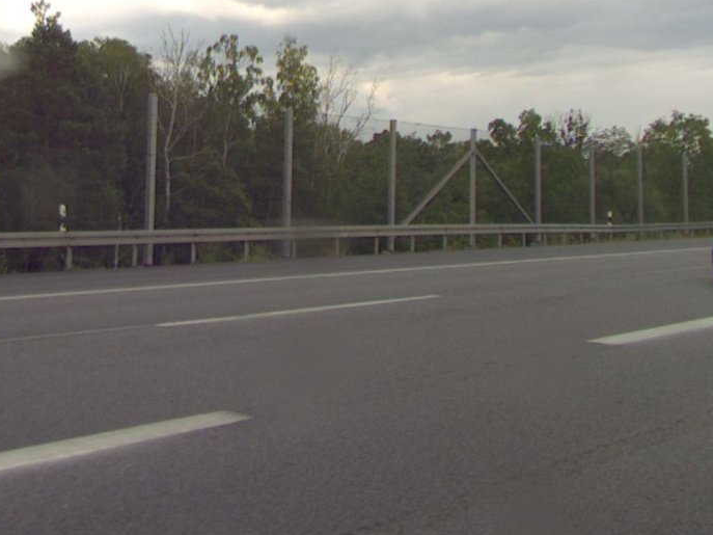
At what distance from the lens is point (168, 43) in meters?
70.5

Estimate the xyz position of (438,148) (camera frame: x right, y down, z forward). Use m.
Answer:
(2.76, -4.10, 38.48)

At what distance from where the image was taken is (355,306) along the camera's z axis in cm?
1399

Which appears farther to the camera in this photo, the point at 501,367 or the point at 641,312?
the point at 641,312

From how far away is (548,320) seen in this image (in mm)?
13165

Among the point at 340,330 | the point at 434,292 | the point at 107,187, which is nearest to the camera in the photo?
the point at 340,330

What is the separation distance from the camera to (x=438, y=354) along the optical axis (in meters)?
10.1

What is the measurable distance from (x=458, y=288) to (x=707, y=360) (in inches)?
279

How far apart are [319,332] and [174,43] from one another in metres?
62.4

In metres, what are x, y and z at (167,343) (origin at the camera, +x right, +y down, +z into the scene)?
(-1.83, 0.73, 10.07)

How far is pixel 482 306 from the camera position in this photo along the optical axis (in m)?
14.4

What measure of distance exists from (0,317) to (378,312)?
15.3 feet

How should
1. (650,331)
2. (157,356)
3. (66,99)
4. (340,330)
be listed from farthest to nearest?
(66,99) > (650,331) > (340,330) > (157,356)

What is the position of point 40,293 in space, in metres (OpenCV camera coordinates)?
(-4.51, 0.41, 14.46)

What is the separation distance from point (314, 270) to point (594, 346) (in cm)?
1020

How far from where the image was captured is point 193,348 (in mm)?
9842

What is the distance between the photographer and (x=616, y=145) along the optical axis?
51810 millimetres

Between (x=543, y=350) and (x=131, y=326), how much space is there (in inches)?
166

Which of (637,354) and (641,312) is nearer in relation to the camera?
(637,354)

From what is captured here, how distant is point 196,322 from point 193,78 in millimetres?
59711

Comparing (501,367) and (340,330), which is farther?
(340,330)

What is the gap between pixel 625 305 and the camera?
15349mm

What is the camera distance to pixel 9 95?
5630cm
